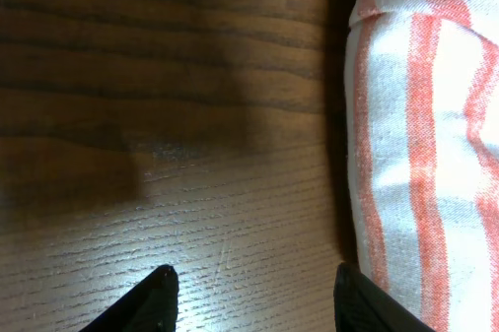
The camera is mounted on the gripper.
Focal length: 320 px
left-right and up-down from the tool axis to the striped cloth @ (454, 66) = right: 83 millimeters and up: 52 millimeters
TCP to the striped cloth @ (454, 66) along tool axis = 63 millimeters
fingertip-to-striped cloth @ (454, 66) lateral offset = right: 83 millimeters
